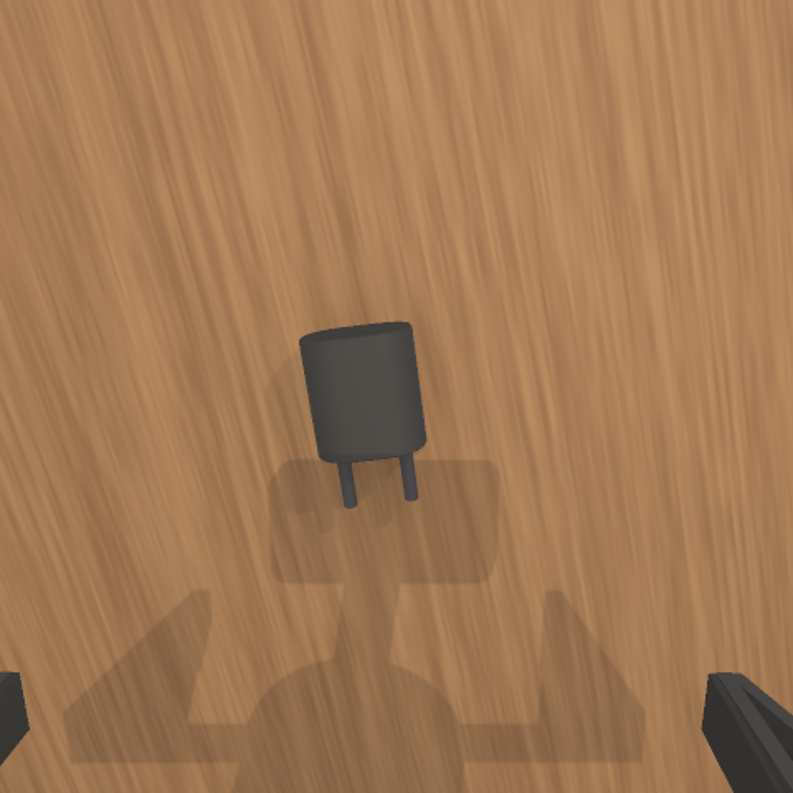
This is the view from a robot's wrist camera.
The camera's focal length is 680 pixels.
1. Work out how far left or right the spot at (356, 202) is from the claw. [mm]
Left 14 millimetres
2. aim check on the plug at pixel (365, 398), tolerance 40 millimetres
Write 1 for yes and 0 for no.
1
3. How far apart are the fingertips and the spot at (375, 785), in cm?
18.2 centimetres
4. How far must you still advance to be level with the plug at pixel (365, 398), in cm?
9.9 centimetres
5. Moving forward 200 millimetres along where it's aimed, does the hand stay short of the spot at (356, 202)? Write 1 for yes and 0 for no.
0
